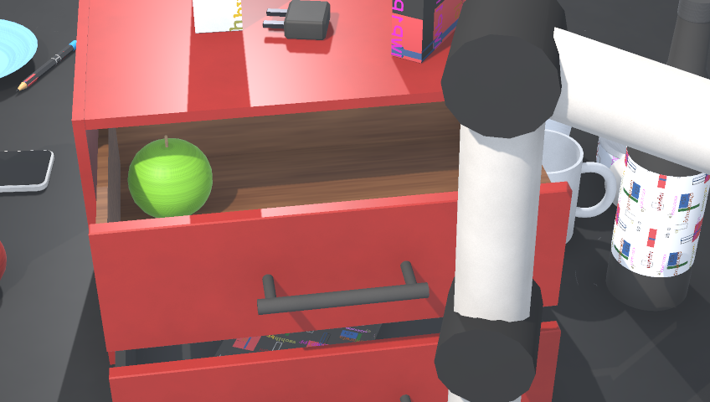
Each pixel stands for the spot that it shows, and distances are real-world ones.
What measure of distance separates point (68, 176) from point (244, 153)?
0.954ft

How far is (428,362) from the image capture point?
915 millimetres

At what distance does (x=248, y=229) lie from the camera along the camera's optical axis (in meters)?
0.834

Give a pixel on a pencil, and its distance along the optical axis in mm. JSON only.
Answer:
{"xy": [47, 66], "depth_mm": 1471}

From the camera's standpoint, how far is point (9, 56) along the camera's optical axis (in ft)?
4.909

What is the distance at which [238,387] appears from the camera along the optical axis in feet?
2.952

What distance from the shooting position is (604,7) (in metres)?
1.620

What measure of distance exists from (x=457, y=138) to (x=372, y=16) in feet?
0.467

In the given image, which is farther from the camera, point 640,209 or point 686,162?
point 640,209

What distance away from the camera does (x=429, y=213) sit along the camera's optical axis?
0.852 m

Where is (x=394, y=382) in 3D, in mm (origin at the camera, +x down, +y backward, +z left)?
(138, -922, -30)

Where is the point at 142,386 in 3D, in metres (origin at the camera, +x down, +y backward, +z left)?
(0.135, -0.884, 0.155)

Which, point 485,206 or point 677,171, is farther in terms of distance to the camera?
point 677,171

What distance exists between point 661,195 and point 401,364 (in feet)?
0.962

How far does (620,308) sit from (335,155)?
30.0 cm

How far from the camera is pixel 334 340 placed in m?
1.051

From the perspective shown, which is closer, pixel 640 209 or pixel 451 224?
pixel 451 224

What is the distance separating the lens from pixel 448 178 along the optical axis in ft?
3.470
